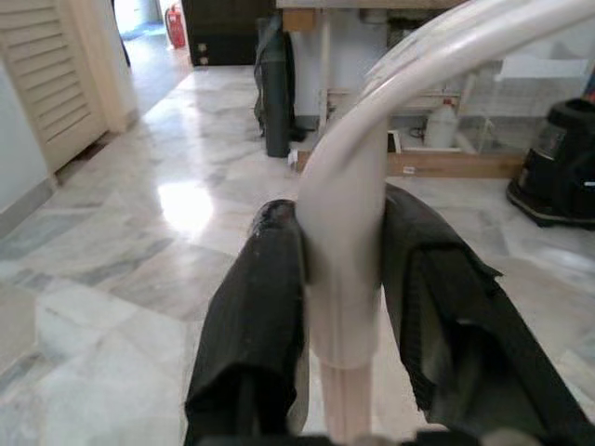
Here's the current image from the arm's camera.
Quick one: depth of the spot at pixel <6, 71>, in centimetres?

126.5 cm.

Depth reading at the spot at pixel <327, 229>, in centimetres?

8.0 cm.

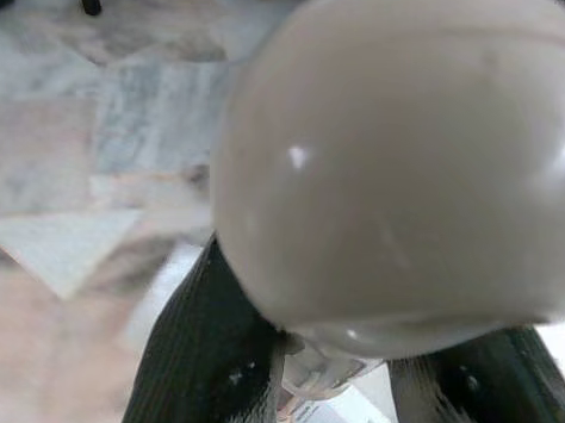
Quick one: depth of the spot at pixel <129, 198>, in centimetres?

91.1 cm.

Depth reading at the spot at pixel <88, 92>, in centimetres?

104.2 cm.

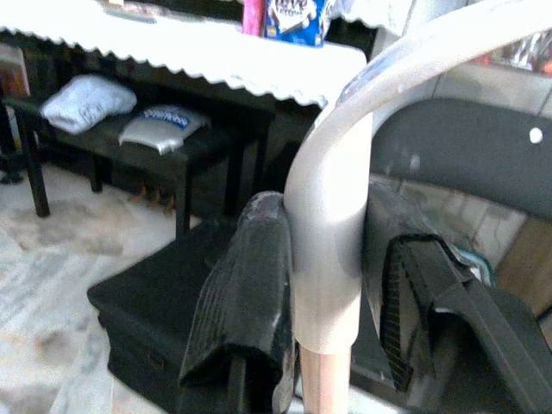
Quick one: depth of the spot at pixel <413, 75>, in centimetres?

6.2 cm.

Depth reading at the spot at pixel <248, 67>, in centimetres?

79.2 cm.

